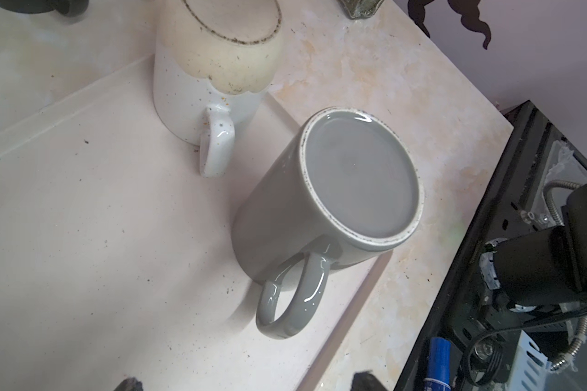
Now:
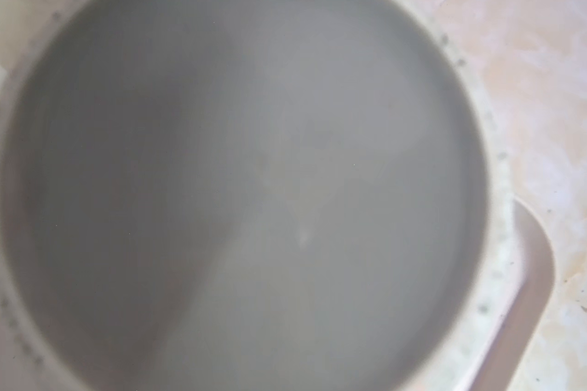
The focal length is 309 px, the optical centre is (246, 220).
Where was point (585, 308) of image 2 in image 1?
[407, 277]
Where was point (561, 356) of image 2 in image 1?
[395, 298]
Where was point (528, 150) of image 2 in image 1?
hidden
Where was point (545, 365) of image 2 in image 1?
[387, 301]
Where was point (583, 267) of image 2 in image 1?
[408, 256]
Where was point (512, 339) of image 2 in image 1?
[372, 281]
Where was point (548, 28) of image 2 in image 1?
[401, 137]
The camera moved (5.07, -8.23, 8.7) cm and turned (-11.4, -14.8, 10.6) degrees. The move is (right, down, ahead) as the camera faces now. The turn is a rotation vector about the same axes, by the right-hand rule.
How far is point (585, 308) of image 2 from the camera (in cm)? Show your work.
Same point in image 1: (407, 277)
Lens distortion: small
Corrected for the turn = (407, 277) rotated by (11.4, 14.8, -10.6) degrees = (529, 175)
Disparity in y = 175 − 308 = -133 px
Pixels from centre = 175 − 220 = -45 px
Depth = (focal length × move down − pixels from centre × move ahead) / disparity = (309 × (-8.23) − (-45) × 8.7) / (-133) = (-2543.07 − (-391.5)) / (-133) = -2151.57 / (-133) = 16.2 cm
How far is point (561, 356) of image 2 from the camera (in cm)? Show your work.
Same point in image 1: (395, 298)
Lens distortion: small, but non-square pixels can throw off triangulation
Depth ≈ 15.4 cm
